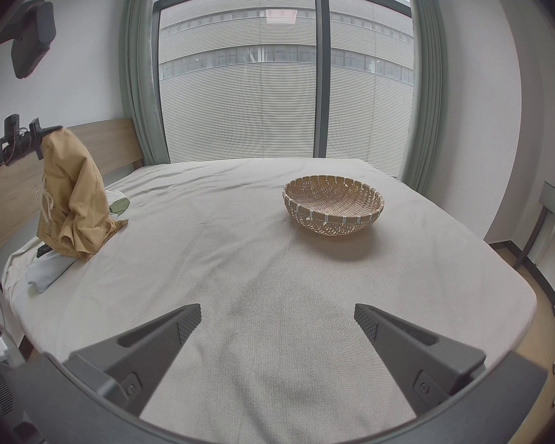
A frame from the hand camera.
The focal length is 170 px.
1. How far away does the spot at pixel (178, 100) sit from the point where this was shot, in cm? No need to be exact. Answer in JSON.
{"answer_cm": 115}
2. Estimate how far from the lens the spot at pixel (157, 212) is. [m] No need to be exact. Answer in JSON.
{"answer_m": 0.53}
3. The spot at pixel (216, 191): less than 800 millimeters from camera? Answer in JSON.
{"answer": true}
